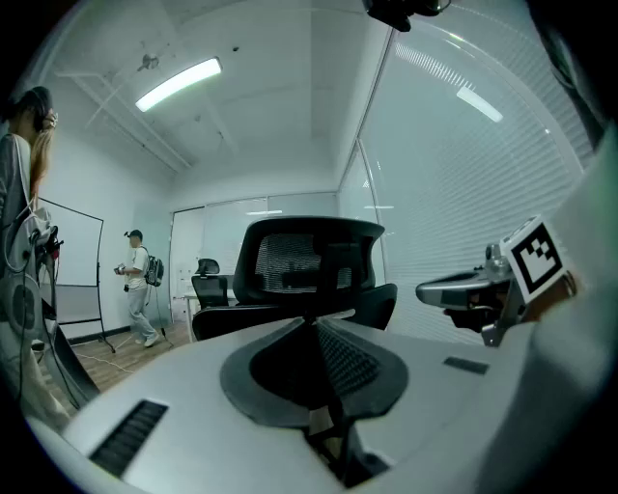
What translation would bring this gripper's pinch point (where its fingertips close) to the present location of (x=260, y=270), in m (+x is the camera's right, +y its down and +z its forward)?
(-0.096, -0.010, 0.144)

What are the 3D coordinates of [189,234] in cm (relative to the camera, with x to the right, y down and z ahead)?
(-245.0, -24.3, 251.8)

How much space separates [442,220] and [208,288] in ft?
7.30

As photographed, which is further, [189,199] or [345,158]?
[189,199]

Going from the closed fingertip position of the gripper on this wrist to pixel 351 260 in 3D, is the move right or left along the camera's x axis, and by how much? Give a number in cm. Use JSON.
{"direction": "right", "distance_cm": 6.1}

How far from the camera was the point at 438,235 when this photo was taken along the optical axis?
1.969 ft

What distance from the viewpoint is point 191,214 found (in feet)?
8.43

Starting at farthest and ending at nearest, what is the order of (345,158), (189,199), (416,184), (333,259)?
(189,199) > (345,158) > (416,184) > (333,259)

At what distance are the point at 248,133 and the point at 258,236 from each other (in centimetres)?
338.9

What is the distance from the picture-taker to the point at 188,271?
2422 mm

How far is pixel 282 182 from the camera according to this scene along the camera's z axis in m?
2.63

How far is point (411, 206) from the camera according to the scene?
78.7 cm

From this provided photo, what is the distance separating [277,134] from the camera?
2583 millimetres

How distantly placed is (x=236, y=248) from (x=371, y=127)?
2.60 metres

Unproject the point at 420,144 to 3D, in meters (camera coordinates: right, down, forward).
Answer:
(0.634, -0.584, 0.605)

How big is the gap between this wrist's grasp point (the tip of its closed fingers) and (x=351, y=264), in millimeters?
133

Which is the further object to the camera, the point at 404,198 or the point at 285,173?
the point at 285,173

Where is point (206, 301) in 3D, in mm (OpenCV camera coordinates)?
(-1279, 686, 1541)

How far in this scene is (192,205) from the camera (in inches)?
101.14

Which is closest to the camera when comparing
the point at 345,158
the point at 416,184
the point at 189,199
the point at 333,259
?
the point at 333,259

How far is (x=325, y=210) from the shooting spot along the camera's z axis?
8.392ft

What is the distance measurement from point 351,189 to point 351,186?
5.2 centimetres

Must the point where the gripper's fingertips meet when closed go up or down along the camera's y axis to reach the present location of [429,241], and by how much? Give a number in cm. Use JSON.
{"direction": "up", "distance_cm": 8.1}

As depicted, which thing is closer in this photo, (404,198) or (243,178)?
(404,198)

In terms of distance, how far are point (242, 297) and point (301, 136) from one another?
11.463 ft

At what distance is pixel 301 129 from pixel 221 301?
335.9 cm

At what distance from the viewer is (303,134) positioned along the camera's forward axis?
2.66 metres
